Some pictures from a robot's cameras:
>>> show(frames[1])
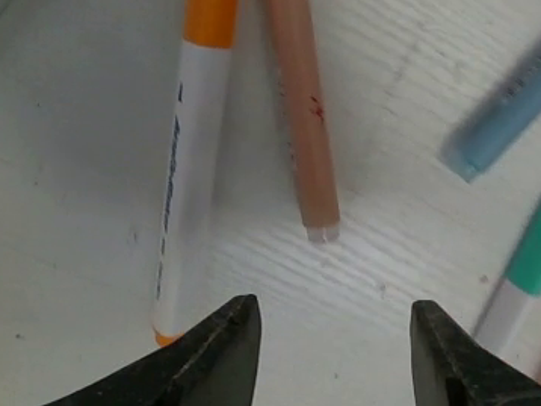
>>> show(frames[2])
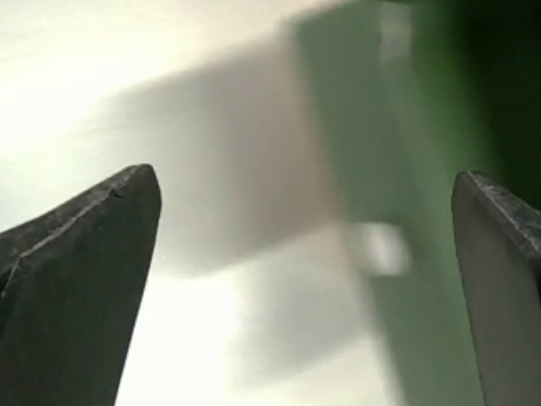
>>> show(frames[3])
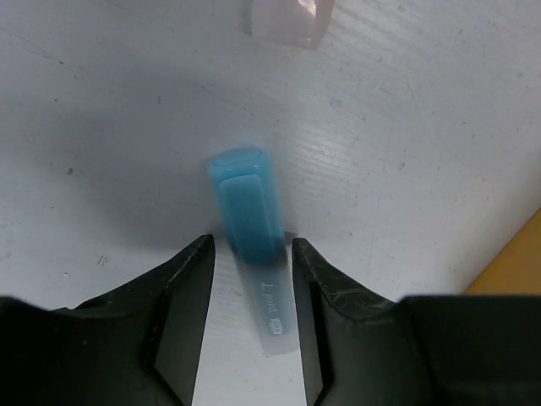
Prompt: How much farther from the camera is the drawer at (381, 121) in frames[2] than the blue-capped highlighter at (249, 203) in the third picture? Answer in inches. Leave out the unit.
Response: 4.0

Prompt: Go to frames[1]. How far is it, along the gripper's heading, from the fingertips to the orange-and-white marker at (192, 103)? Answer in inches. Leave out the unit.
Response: 1.9

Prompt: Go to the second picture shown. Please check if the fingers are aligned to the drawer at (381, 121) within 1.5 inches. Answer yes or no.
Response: No.

